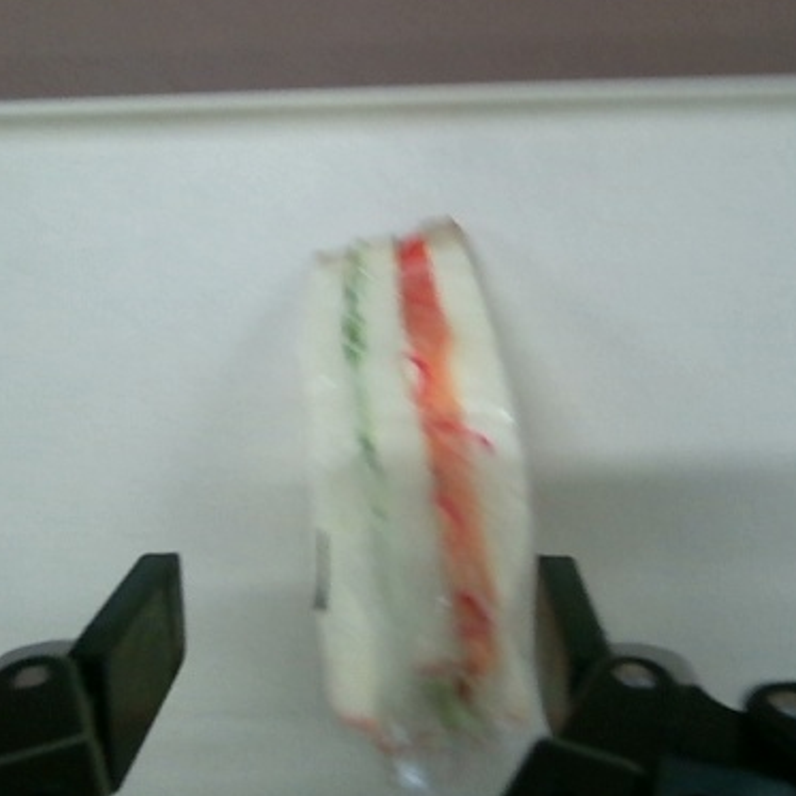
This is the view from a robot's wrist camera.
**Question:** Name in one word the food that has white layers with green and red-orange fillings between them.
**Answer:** Sandwich

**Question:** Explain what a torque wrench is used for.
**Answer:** A torque wrench is used to tighten a bolt or nut to a specific torque.

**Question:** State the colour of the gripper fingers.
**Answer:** The gripper fingers are black.

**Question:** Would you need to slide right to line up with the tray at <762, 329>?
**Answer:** Yes.

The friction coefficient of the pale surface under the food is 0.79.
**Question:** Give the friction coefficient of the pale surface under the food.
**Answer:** 0.79

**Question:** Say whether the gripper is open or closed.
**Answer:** Open

